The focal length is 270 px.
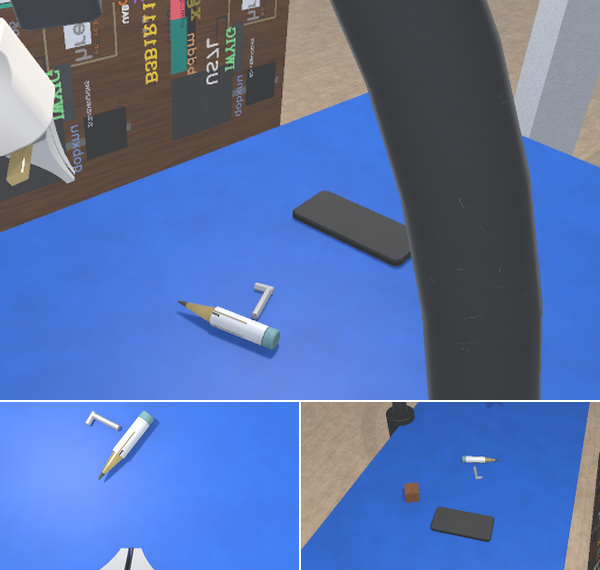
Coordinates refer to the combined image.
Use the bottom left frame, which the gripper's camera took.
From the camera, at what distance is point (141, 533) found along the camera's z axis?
31.8 cm

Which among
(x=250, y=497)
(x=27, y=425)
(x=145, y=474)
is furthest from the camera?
(x=27, y=425)

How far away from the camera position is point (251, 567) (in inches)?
11.50

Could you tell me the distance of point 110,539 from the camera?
32.2 centimetres

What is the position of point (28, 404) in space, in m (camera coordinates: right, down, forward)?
(-0.168, -0.113, 0.373)

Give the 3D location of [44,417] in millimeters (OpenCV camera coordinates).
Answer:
(-143, -94, 366)

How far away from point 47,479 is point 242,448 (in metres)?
0.25

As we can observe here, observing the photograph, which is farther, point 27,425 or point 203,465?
point 27,425

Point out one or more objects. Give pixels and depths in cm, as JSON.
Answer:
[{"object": "marker", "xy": [128, 441], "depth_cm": 32.2}, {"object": "hex key", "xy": [102, 420], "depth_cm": 34.4}]

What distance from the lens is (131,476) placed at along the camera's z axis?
0.33 metres

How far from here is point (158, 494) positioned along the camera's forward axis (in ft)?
1.06

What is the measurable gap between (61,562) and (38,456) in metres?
0.14

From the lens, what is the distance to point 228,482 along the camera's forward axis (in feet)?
1.02

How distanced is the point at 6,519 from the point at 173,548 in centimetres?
21.9

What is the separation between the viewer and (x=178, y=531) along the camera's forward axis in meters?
0.31

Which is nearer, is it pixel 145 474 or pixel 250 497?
pixel 250 497

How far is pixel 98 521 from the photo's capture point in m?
0.33

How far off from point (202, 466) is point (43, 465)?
20.5 centimetres
